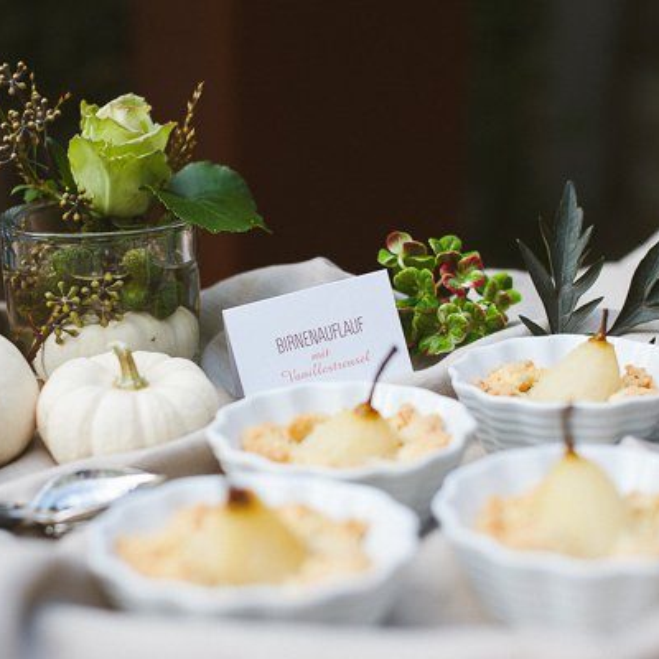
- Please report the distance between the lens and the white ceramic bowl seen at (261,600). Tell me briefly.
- 628 mm.
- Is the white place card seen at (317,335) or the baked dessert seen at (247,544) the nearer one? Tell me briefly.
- Closer: the baked dessert
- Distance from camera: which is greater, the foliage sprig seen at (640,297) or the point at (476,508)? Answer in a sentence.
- The more distant is the foliage sprig seen at (640,297).
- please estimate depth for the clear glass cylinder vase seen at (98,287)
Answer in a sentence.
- It's about 877 mm away.
